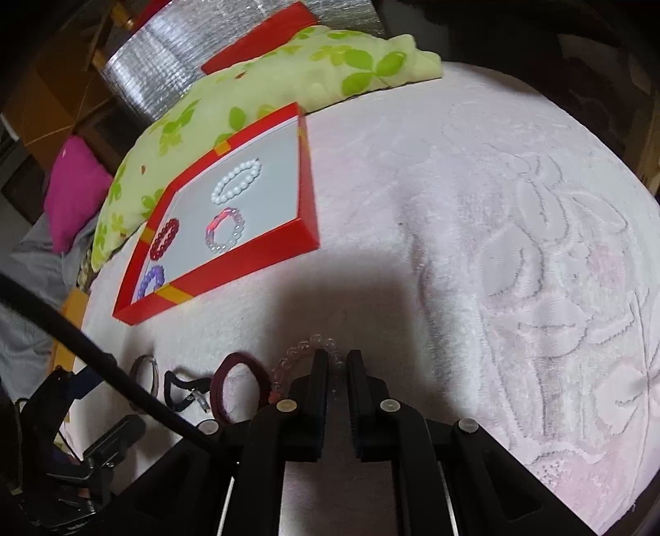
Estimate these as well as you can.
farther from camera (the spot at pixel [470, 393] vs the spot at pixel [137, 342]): The spot at pixel [137, 342].
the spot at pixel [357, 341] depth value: 134 mm.
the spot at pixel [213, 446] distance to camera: 56 mm.
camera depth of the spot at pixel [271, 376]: 141 mm.
